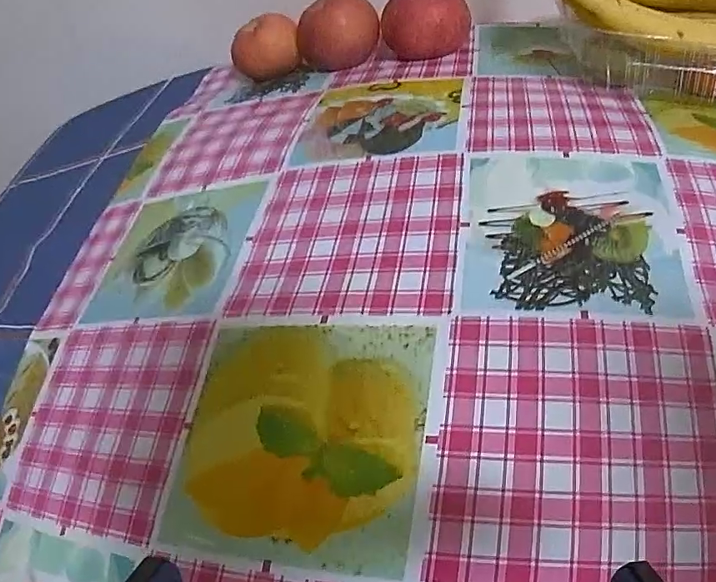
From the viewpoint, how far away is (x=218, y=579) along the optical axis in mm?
178

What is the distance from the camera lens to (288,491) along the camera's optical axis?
19.8cm

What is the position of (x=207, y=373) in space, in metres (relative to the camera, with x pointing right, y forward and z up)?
(-0.076, 0.250, -0.039)

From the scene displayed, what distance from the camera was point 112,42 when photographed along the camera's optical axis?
552mm

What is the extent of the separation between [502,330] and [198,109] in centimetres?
38.7

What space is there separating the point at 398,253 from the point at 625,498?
0.165 metres

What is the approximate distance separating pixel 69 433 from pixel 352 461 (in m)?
0.172

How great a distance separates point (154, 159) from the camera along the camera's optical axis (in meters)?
0.425

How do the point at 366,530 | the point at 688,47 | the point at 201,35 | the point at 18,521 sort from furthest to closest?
1. the point at 201,35
2. the point at 688,47
3. the point at 18,521
4. the point at 366,530

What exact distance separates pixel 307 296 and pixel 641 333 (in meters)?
0.164

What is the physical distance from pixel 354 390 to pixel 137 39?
56.6 centimetres

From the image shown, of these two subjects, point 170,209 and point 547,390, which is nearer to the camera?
point 547,390

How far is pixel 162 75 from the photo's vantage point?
1.913ft

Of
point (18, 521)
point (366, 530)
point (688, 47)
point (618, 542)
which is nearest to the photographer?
point (618, 542)

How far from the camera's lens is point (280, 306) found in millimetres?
265

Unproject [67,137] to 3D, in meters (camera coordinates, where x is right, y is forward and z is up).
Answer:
(-0.383, 0.588, 0.226)

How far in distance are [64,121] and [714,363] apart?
80.6cm

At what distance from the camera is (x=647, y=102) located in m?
0.318

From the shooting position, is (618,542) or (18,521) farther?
(18,521)

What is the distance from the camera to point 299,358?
0.791 ft

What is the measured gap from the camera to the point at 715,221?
0.766 feet

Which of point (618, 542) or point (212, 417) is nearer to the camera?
point (618, 542)

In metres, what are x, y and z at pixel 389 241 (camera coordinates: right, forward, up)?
(0.017, 0.279, 0.027)
